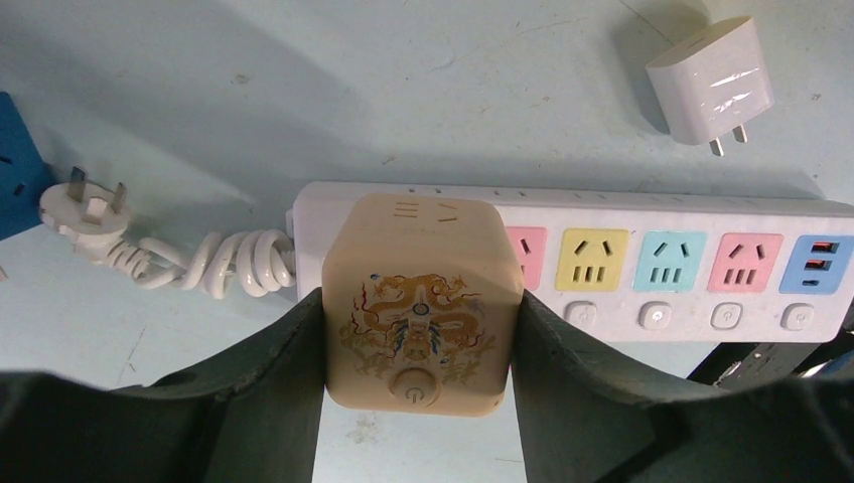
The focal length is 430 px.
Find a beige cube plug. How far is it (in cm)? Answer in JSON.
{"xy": [422, 271], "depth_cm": 11.6}
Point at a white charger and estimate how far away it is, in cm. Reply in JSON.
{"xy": [710, 72], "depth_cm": 19.0}
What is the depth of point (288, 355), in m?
0.09
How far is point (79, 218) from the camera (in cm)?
19.4
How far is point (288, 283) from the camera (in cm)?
21.4
